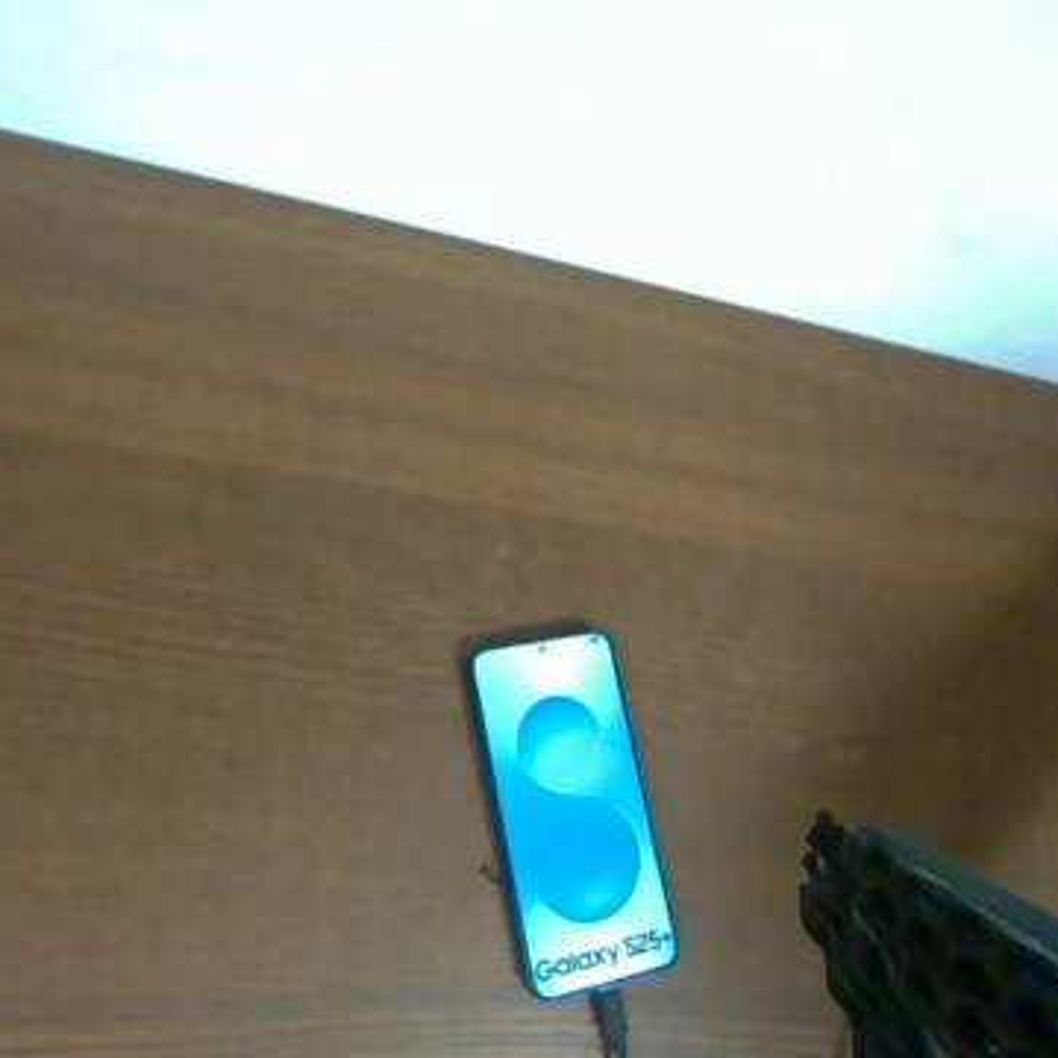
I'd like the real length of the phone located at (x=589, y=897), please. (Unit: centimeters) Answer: Roughly 16.0cm
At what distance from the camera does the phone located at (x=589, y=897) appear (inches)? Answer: Roughly 17.2in
